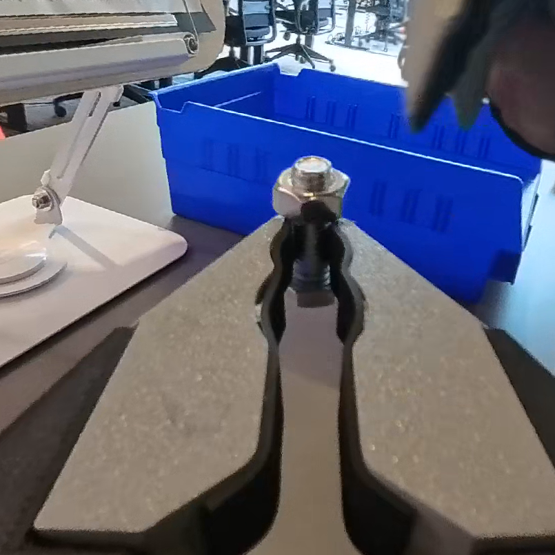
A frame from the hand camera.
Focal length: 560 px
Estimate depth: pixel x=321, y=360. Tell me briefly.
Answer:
Seen from the camera, pixel x=321, y=360 lies at a depth of 329 mm.
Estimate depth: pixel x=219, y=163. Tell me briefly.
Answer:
Seen from the camera, pixel x=219, y=163 lies at a depth of 435 mm.
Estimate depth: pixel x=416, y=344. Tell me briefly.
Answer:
Seen from the camera, pixel x=416, y=344 lies at a depth of 90 mm.
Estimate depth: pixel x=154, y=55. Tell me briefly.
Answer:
Seen from the camera, pixel x=154, y=55 lies at a depth of 322 mm.
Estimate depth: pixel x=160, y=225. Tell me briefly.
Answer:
Seen from the camera, pixel x=160, y=225 lies at a depth of 467 mm.
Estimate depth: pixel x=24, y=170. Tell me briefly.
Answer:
Seen from the camera, pixel x=24, y=170 lies at a depth of 545 mm.
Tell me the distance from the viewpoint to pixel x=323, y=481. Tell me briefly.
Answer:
The z-distance from the camera to pixel x=323, y=481 is 254 mm.
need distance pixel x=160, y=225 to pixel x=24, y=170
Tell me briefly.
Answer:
In the real scene, pixel x=160, y=225 and pixel x=24, y=170 are separated by 173 mm, point to point.
